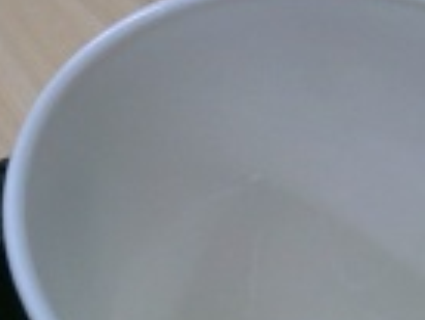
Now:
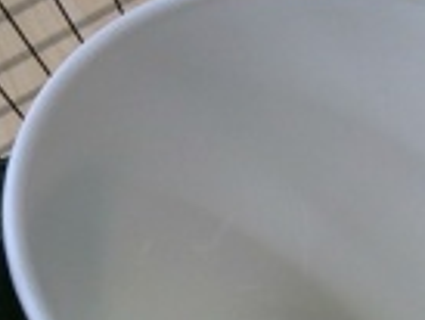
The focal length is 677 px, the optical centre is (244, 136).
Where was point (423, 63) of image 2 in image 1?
moved
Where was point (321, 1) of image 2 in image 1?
moved
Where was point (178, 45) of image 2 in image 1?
moved
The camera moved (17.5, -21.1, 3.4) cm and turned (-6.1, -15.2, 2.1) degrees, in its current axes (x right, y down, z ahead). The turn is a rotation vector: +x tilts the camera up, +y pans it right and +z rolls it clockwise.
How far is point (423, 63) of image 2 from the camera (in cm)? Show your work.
Match in image 1: it moved, so can't triangulate
Depth ~ 8.3 cm
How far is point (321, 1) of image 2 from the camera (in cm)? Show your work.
Match in image 1: it moved, so can't triangulate
Depth ~ 8.0 cm
